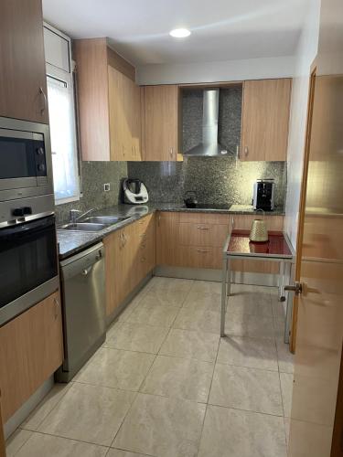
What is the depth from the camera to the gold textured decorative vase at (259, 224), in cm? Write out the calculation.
Edge pixels: (260, 209), (260, 243)
Real size across the view ≈ 29.0 cm
Apparent size = 243 - 209 = 34 px
Focal length ≈ 340 px
Distance = focal length * real size / apparent size = 340 * 29.0 / 34 = 290.0 cm
